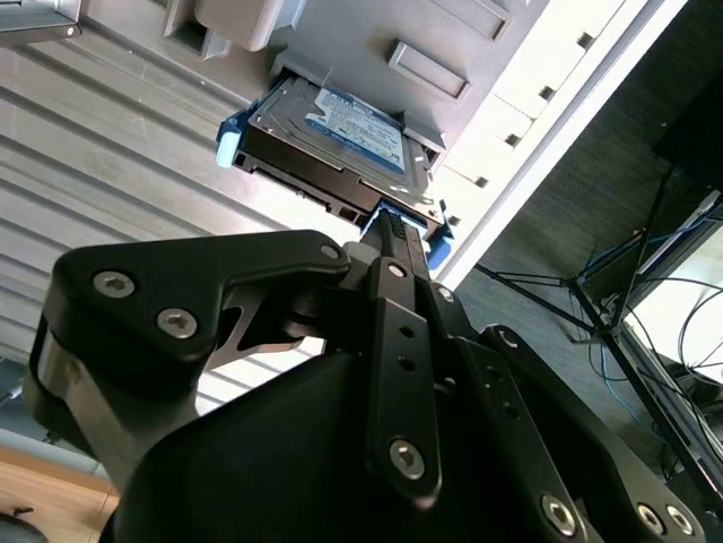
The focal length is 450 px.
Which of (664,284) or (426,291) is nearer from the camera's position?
(426,291)

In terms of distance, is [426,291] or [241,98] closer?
[426,291]

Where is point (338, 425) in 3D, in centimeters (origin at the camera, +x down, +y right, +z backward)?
(2.5, -0.4, -7.2)

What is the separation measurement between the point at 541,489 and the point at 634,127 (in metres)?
1.273

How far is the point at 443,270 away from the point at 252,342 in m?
0.312

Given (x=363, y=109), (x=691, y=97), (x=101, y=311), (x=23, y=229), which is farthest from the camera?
(x=691, y=97)

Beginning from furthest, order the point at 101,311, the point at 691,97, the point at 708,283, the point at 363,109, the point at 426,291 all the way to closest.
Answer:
the point at 708,283
the point at 691,97
the point at 363,109
the point at 426,291
the point at 101,311

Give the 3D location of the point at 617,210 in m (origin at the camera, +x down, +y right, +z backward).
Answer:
(-0.158, 0.704, -1.215)

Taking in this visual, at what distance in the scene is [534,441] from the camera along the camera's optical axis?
0.076 metres

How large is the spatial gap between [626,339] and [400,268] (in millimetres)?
1160

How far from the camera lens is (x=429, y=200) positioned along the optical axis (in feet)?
0.726

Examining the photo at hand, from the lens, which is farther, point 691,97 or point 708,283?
point 708,283

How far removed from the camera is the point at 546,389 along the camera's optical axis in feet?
0.322

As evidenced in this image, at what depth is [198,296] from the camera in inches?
3.11

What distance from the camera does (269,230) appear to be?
39.9 cm

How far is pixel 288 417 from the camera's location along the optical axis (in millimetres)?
69

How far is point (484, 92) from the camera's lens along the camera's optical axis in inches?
12.38

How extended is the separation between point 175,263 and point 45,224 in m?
0.392

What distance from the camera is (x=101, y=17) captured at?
30.5 centimetres

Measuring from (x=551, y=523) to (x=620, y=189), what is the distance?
132.8 centimetres

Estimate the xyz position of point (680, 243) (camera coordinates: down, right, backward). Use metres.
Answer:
(-0.062, 0.802, -1.107)

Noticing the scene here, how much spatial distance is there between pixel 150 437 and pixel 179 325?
0.017 meters

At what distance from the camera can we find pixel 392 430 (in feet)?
0.221
